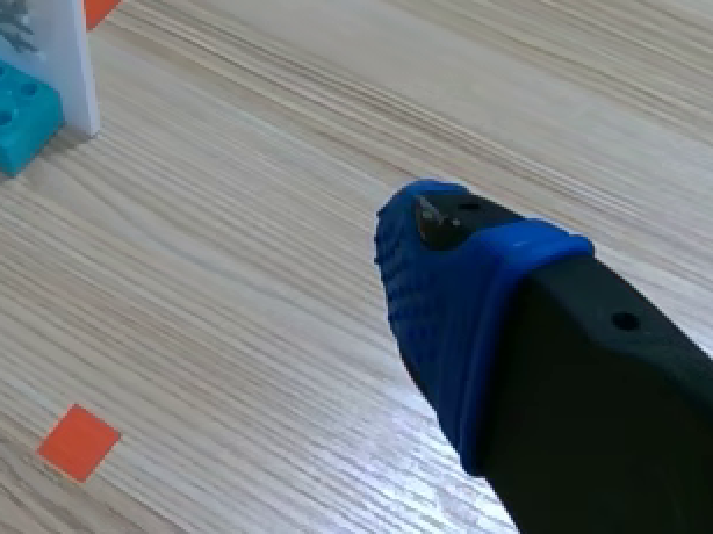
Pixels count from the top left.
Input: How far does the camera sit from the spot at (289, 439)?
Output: 30.4 centimeters
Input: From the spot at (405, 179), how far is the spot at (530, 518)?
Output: 26.4 centimeters
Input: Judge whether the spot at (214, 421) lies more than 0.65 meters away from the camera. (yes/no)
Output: no
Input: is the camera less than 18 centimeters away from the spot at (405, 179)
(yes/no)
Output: no
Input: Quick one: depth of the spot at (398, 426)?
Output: 31.4 centimeters
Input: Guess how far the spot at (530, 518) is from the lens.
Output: 11.2 centimeters
